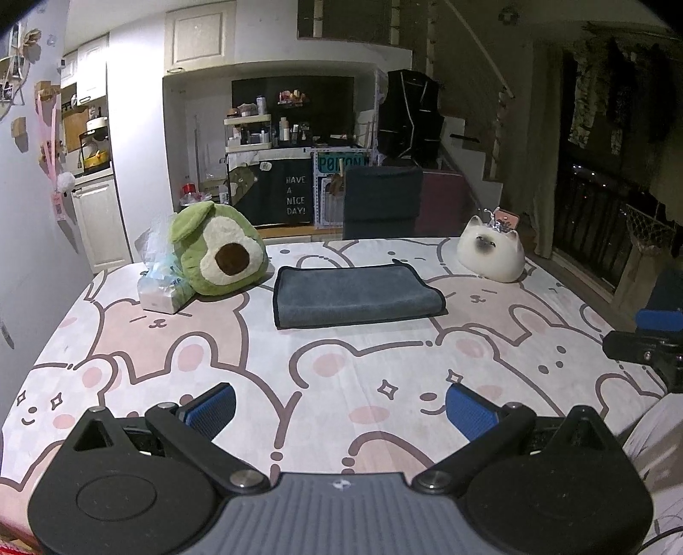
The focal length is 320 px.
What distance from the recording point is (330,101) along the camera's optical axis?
2108 millimetres

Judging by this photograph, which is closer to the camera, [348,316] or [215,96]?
[348,316]

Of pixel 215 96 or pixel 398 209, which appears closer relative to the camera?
pixel 398 209

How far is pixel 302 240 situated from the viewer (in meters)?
2.28

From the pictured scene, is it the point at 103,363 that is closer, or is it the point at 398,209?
the point at 103,363

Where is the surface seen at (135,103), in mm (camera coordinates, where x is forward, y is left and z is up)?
(1442, 1357, 1379)

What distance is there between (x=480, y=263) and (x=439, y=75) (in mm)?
1972

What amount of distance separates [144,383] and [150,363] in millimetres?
43

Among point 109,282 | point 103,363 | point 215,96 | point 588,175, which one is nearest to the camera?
point 103,363

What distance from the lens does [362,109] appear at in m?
2.06

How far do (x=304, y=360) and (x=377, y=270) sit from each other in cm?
29.9

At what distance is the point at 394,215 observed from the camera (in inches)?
57.12

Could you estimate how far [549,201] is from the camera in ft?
8.08

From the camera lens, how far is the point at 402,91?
1.74 metres

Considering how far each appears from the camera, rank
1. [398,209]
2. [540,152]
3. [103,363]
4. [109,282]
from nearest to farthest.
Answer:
1. [103,363]
2. [109,282]
3. [398,209]
4. [540,152]

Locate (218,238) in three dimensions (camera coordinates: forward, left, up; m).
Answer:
(0.557, 0.229, 0.137)

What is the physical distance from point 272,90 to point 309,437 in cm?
249.4

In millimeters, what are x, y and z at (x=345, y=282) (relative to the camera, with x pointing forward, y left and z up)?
(623, -10, 57)

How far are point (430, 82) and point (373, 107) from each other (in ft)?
1.51

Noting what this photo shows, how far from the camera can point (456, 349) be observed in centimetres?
47.9

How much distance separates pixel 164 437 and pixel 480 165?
2700 mm

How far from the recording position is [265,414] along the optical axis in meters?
0.37

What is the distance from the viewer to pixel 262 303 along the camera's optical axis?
1.883ft
